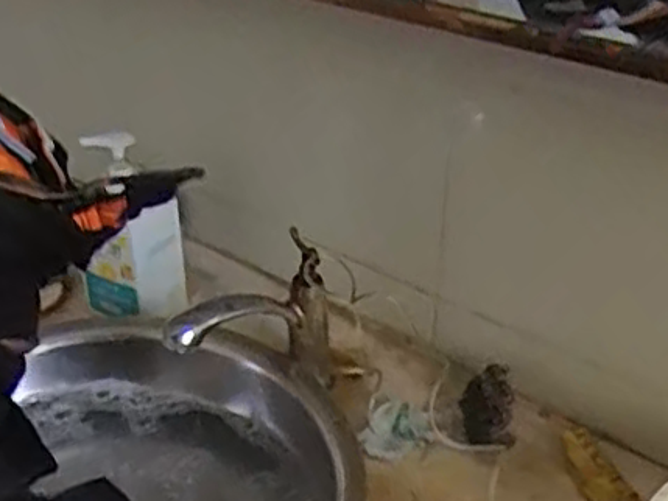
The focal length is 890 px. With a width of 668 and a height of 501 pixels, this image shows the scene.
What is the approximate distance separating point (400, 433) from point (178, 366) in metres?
0.196

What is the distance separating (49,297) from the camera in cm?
80.7

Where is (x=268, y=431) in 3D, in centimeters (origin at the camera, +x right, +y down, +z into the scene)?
(-4.9, 13.6, 66.6)

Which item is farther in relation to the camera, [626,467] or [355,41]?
[355,41]

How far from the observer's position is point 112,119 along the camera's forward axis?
77.6 centimetres

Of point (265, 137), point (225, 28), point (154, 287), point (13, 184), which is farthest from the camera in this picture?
point (265, 137)

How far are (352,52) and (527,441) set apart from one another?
40.2 centimetres

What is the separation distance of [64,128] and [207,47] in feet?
0.454

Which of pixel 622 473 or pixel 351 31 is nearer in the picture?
pixel 622 473

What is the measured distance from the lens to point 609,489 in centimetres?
63.1

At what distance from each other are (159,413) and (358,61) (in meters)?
0.390

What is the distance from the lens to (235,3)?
688 millimetres

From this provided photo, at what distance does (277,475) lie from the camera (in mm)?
650

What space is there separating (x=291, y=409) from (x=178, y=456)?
95mm

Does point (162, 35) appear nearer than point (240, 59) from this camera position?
Yes

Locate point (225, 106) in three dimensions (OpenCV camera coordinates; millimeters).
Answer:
(-101, -133, 823)

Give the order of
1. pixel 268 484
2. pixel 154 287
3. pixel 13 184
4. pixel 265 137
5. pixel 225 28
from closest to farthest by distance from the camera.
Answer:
pixel 13 184 < pixel 268 484 < pixel 225 28 < pixel 154 287 < pixel 265 137

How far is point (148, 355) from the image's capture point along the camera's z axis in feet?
2.400

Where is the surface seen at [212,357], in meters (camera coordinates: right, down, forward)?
(-0.099, 0.087, 0.726)

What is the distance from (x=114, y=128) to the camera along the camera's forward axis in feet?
2.555

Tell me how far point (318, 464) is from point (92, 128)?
33.9 centimetres

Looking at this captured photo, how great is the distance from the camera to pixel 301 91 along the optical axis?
86.4 centimetres

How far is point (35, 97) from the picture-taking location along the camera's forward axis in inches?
27.11
